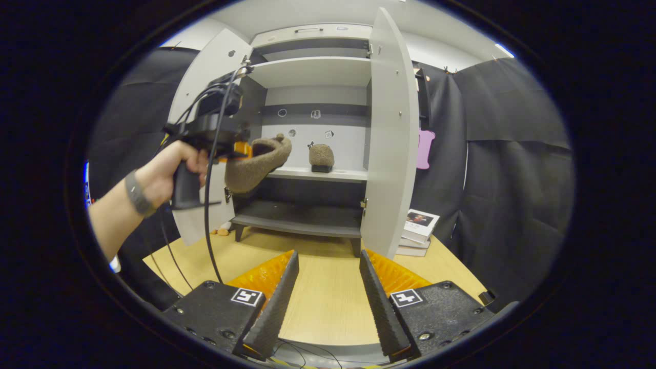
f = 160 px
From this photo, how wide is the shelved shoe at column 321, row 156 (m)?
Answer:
The shelved shoe at column 321, row 156: about 0.071 m.
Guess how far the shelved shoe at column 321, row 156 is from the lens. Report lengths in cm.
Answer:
It's roughly 44.8 cm from the lens.
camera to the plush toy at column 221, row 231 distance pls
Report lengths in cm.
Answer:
Depth: 58.5 cm.
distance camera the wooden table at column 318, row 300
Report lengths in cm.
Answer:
The camera is 32.8 cm from the wooden table at column 318, row 300.
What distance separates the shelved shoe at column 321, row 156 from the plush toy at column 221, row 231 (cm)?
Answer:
Roughly 56.7 cm in a straight line.
